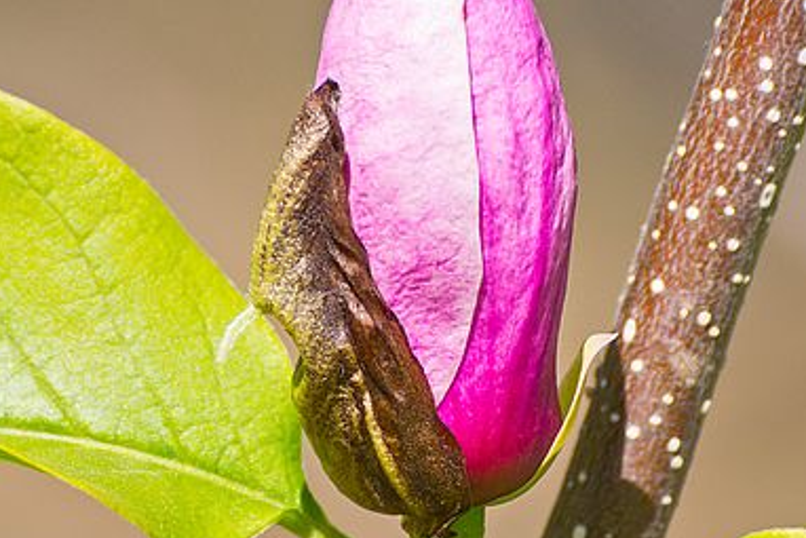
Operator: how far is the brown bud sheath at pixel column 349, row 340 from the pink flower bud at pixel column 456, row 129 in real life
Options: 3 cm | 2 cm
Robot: 2 cm
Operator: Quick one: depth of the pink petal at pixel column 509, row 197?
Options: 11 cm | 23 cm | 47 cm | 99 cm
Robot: 23 cm
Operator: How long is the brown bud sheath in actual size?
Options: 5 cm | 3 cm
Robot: 3 cm
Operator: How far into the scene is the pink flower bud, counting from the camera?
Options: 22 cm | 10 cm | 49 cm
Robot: 22 cm
